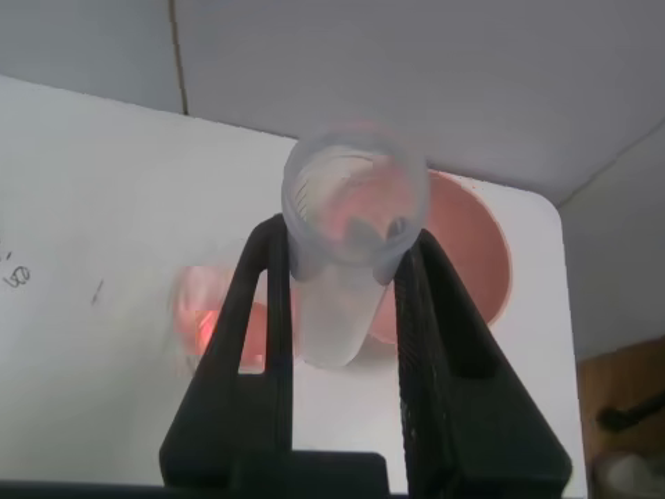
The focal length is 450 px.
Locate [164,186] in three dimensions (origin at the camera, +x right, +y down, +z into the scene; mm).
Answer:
(-151, -57, 395)

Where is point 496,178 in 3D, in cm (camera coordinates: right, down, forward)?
(16.6, -7.3, 47.0)

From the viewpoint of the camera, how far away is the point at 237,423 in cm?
7.1

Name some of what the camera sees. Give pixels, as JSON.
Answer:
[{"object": "red pigment test tube", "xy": [340, 264]}]

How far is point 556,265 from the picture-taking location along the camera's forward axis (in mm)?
442

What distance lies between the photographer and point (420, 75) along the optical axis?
0.365 m

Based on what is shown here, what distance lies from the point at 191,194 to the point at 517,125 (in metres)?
0.293

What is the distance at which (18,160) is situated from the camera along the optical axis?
379 mm

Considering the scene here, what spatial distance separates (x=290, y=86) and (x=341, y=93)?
1.76 inches

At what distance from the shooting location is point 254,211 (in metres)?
0.402

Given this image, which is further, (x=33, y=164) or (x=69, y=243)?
(x=33, y=164)

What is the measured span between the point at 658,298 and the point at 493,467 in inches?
30.28

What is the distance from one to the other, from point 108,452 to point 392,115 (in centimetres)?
35.0

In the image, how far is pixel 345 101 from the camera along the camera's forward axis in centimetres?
39.8

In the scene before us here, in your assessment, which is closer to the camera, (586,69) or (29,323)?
(29,323)

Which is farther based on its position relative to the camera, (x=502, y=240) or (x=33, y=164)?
(x=33, y=164)

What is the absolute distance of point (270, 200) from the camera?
1.349 feet

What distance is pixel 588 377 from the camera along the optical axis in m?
1.184
